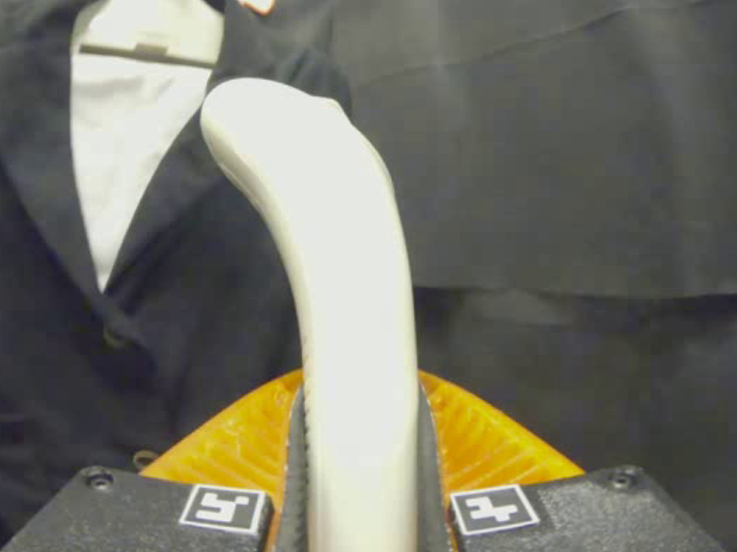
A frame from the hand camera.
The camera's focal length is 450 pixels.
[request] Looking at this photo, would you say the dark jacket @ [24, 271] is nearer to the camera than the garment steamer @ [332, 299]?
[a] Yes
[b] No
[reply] b
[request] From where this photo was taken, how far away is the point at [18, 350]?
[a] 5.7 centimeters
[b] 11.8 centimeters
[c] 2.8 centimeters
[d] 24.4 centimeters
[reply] d
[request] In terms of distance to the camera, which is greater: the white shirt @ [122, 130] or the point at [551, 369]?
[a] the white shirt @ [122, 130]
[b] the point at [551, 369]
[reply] b
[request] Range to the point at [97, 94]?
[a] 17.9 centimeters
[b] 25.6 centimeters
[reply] b
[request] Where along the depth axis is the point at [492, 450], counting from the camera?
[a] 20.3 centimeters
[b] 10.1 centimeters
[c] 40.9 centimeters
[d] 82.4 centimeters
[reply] b
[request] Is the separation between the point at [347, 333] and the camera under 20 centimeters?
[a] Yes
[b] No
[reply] a
